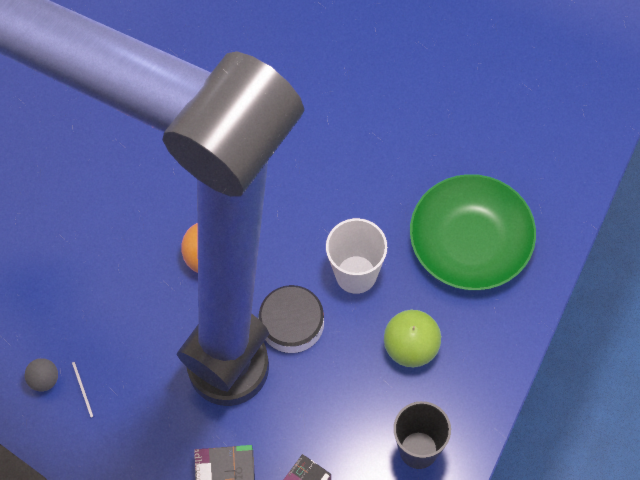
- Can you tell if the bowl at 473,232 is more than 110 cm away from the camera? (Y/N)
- Y
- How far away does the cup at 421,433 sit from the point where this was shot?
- roughly 189 cm
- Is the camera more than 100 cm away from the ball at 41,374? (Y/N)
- Y
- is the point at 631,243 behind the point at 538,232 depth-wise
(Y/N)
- Y
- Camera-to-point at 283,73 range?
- roughly 211 cm
